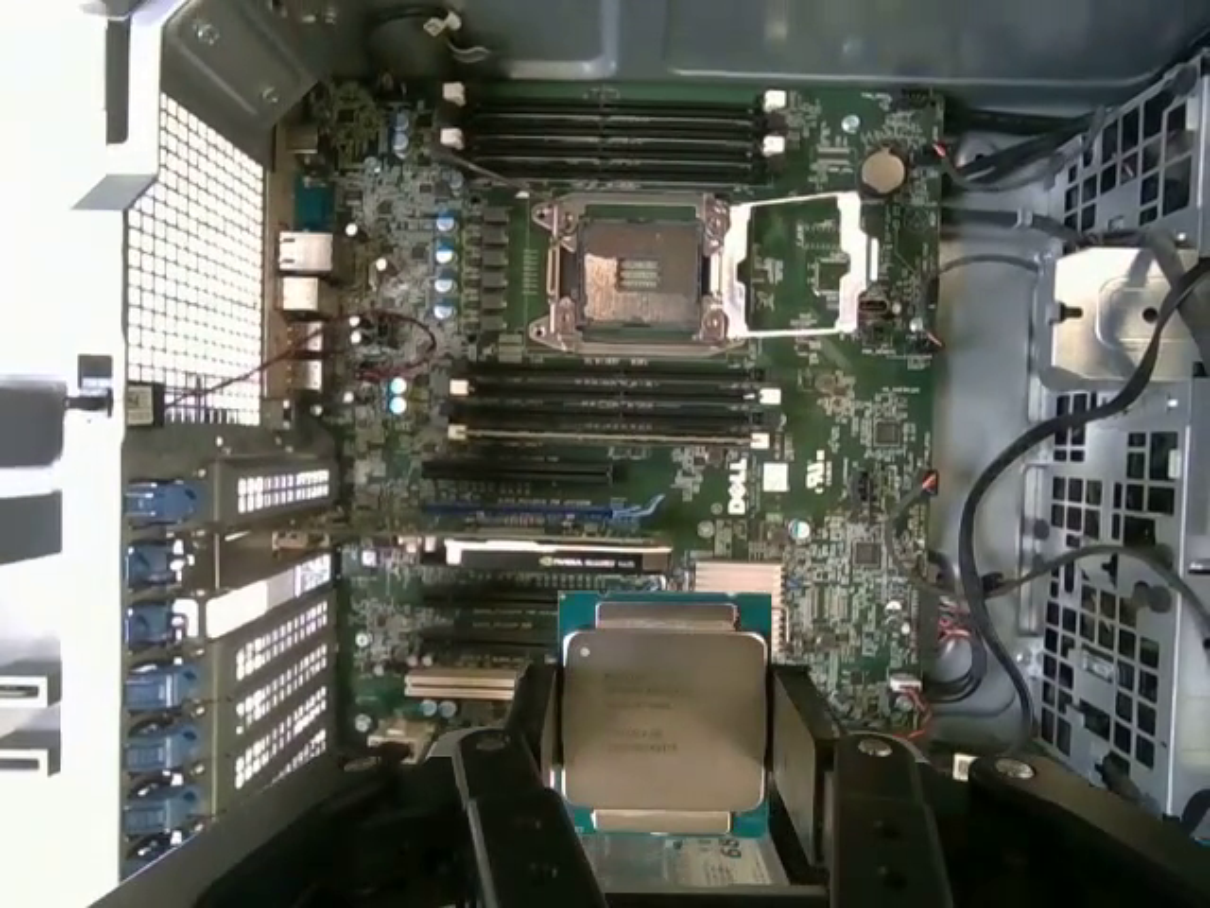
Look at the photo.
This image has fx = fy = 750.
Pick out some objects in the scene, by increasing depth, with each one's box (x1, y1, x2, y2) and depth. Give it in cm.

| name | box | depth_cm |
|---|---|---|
| metal CPU socket | [562, 630, 768, 813] | 15.7 |
| black cable | [890, 543, 1210, 615] | 28.8 |
| metal CPU socket | [579, 219, 701, 335] | 35.6 |
| green motherboard | [297, 83, 942, 742] | 35.8 |
| black cable | [923, 634, 989, 706] | 36.4 |
| black cable | [957, 117, 1089, 182] | 36.8 |
| black cable | [942, 206, 1089, 246] | 37.2 |

